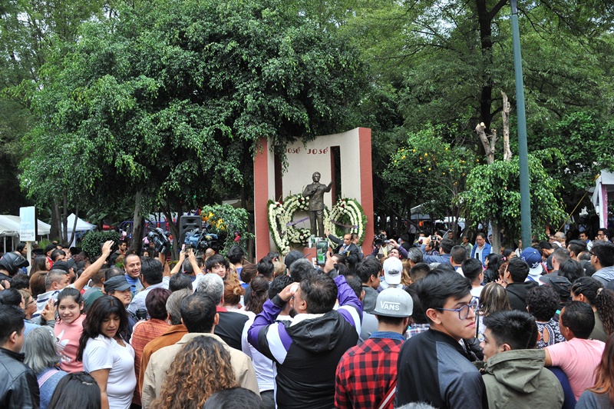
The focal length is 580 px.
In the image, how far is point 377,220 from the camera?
114 ft

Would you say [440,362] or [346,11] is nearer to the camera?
[440,362]

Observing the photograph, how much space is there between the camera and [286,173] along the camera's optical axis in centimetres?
1964

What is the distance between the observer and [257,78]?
1750cm

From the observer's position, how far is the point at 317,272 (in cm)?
439

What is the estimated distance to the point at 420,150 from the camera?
1945 cm

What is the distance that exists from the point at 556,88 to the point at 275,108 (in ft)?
27.4

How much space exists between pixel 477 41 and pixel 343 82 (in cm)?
426

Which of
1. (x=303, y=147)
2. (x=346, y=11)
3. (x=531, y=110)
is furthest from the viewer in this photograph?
(x=346, y=11)

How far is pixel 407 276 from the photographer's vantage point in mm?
6805

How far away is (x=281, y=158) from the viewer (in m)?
19.1

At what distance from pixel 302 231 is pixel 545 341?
14467 millimetres

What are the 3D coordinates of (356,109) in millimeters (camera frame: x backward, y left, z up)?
(-22422, -1912, 3660)

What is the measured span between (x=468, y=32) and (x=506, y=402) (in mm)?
16323

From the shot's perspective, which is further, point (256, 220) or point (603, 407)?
point (256, 220)

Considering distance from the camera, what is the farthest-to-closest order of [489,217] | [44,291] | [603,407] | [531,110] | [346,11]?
[346,11] → [531,110] → [489,217] → [44,291] → [603,407]

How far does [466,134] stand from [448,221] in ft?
28.2

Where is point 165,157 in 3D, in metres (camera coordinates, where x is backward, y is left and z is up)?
(-17.91, 4.37, 1.46)

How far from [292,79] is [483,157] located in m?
6.73

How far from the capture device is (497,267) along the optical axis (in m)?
8.80

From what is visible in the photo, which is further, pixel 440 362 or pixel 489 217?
pixel 489 217

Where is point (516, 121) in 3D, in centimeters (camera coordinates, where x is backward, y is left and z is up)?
(-2017, -727, 287)

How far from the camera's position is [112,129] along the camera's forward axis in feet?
56.2
